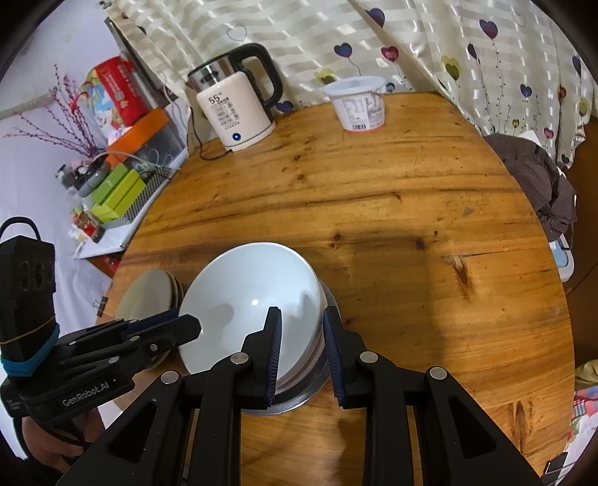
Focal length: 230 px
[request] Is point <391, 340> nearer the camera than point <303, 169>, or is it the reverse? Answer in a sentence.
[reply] Point <391, 340> sits closer.
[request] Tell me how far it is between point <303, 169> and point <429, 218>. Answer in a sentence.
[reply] That's roughly 0.212 metres.
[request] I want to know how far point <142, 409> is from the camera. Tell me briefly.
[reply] 0.046 metres from the camera.
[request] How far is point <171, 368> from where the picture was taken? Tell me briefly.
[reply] Somewhere near 0.225 metres.
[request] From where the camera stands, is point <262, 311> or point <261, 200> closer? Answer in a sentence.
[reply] Point <262, 311> is nearer.
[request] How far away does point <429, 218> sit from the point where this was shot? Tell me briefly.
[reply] Approximately 0.221 metres.
